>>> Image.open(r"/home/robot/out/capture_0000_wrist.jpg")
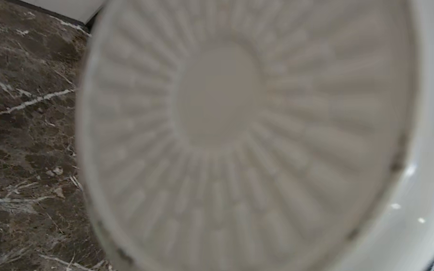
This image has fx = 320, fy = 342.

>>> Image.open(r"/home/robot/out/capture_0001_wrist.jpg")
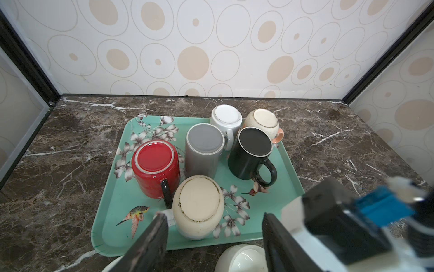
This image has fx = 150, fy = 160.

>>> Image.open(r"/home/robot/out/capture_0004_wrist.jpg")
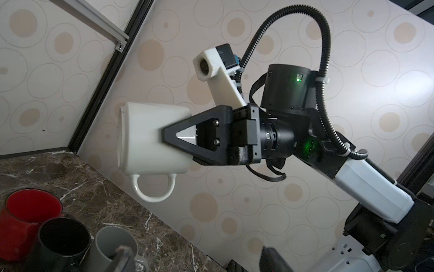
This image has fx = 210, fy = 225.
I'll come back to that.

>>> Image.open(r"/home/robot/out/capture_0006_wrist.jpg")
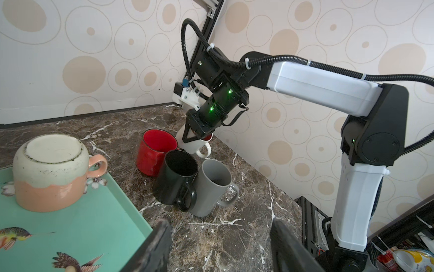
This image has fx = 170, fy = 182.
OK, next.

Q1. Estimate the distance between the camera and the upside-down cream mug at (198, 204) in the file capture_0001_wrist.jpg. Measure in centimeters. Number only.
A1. 23.8

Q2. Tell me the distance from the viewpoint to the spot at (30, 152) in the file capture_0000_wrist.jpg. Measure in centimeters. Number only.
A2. 49.9

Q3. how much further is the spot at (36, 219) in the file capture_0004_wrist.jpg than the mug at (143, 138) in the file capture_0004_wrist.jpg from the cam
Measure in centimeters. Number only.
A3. 16.7

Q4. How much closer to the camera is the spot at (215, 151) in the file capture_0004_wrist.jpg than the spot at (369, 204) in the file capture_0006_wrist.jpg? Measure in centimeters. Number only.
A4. 7.8

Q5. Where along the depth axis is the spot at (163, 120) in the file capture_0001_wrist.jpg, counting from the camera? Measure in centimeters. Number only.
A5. 44.6

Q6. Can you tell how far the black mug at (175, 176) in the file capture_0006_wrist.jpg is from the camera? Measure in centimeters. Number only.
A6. 35.3

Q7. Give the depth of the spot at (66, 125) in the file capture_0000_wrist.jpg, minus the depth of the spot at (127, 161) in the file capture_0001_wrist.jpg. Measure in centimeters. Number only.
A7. 22.3

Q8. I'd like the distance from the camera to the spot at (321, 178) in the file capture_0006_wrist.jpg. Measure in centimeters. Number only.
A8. 67.3

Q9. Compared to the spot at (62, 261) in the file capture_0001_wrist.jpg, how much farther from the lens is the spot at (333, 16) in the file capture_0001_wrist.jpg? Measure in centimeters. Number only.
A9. 22.9

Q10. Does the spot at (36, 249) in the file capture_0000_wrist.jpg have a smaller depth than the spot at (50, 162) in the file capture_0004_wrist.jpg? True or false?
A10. True

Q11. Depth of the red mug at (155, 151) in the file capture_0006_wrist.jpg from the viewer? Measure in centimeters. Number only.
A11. 38.7

